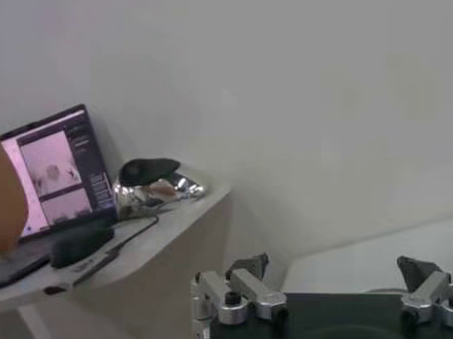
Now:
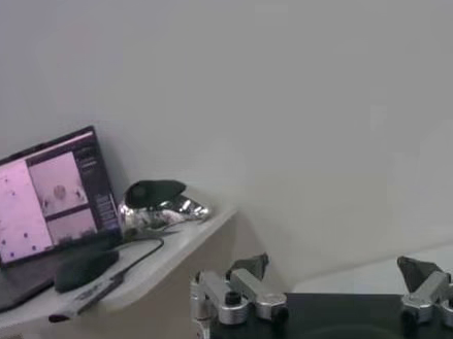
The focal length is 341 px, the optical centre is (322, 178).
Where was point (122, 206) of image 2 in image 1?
[116, 185]
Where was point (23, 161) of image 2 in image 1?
[14, 140]
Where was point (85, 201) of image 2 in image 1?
[78, 181]
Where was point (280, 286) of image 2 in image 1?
[276, 263]
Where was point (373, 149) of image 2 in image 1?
[368, 125]
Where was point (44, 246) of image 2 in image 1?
[40, 227]
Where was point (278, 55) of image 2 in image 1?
[270, 28]
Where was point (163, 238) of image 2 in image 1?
[158, 215]
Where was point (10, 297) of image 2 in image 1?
[7, 273]
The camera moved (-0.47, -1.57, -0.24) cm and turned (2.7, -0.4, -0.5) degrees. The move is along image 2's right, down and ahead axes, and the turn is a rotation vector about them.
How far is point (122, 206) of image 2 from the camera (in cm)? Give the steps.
In image 1: (116, 185)
Lens distortion: small
Without the rotation = (116, 185) rotated by (-2.7, 0.4, 0.5) degrees = (119, 199)
Shift in y = 199 - 206 = -7 px, too small to triangulate
Depth ≈ 68.2 cm
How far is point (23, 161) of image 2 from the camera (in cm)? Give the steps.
In image 1: (14, 140)
Lens distortion: too large to triangulate
Depth ≈ 77.6 cm
